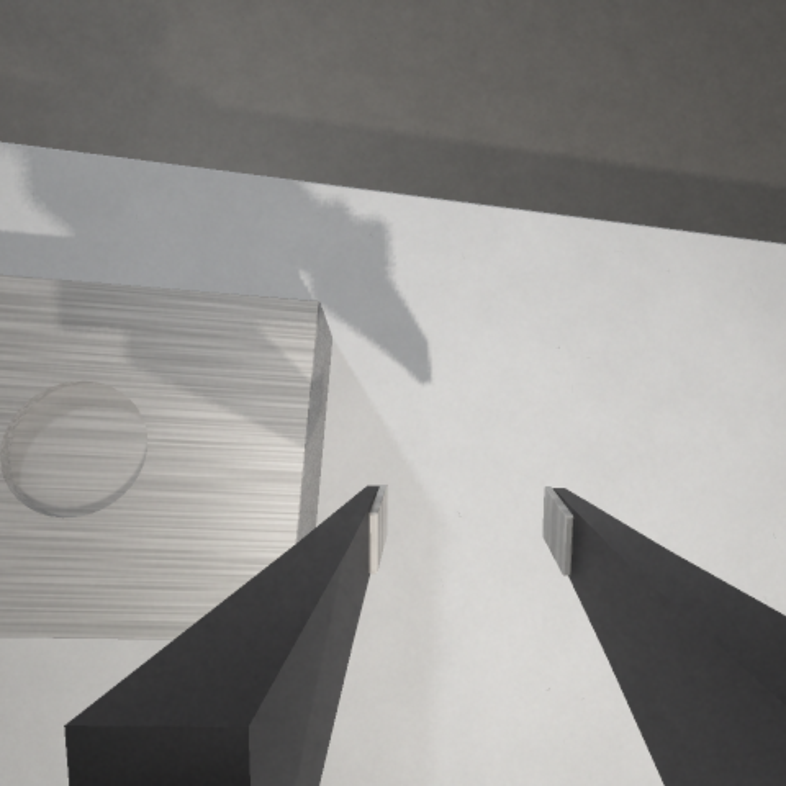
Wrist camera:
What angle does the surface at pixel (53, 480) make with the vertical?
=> Approx. 90°
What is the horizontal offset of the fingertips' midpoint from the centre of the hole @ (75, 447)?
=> Approx. 147 millimetres
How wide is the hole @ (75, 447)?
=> Approx. 53 millimetres
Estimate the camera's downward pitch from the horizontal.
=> Approx. 80°
